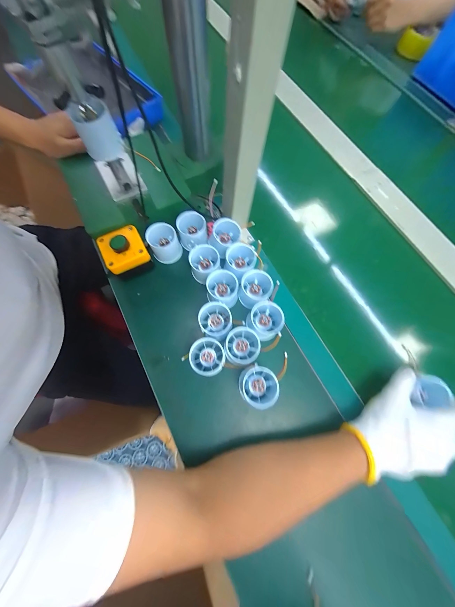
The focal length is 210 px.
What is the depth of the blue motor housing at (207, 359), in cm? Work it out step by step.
Edge pixels: (206, 337), (206, 376)
Actual span ≈ 6.4 cm
Span in pixels = 376 − 337 = 39 px
Depth = focal length × actual span ÷ span in pixels = 210 × 6.4 ÷ 39 = 34.5 cm
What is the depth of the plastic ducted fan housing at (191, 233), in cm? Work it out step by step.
Edge pixels: (189, 210), (189, 251)
Actual span ≈ 7.6 cm
Span in pixels = 251 − 210 = 41 px
Depth = focal length × actual span ÷ span in pixels = 210 × 7.6 ÷ 41 = 38.9 cm
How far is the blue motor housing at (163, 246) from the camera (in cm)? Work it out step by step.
Edge pixels: (154, 223), (174, 263)
Actual span ≈ 8.2 cm
Span in pixels = √((174 − 154)² + (263 − 223)²) = 45 px
Depth = focal length × actual span ÷ span in pixels = 210 × 8.2 ÷ 45 = 38.3 cm
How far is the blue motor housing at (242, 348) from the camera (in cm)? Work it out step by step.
Edge pixels: (242, 326), (242, 366)
Actual span ≈ 6.6 cm
Span in pixels = 366 − 326 = 40 px
Depth = focal length × actual span ÷ span in pixels = 210 × 6.6 ÷ 40 = 34.6 cm
